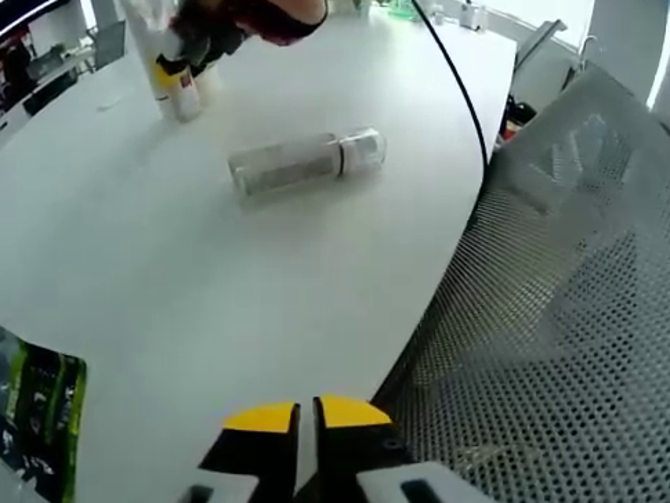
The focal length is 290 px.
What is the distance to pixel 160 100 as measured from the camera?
0.905ft

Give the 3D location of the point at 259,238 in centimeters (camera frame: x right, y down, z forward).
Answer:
(-5.2, -0.9, 19.5)

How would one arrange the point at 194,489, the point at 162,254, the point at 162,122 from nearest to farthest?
the point at 194,489
the point at 162,254
the point at 162,122

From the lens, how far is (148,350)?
14.2cm

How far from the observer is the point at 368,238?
0.198 meters

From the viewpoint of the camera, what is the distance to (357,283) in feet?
0.583

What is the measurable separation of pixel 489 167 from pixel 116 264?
0.356 metres

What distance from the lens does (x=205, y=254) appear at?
185 millimetres

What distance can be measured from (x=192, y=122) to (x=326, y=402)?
332 millimetres

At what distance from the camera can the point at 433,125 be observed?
30.0 centimetres

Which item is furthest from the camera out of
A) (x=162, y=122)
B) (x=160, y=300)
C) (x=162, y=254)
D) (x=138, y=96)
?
(x=138, y=96)

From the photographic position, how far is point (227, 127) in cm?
28.1

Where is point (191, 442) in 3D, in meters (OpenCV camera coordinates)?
(-0.073, 0.101, 0.115)

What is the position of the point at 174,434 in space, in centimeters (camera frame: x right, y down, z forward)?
(-8.4, 9.9, 11.6)

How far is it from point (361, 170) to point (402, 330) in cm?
13.8

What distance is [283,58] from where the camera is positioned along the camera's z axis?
1.420ft

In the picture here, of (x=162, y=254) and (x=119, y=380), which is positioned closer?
(x=119, y=380)

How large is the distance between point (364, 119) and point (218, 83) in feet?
0.674

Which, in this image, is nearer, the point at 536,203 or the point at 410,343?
the point at 410,343

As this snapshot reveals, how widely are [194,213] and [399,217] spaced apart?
15.7 centimetres

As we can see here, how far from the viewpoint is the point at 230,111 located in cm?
30.5

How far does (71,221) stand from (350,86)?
1.234 ft
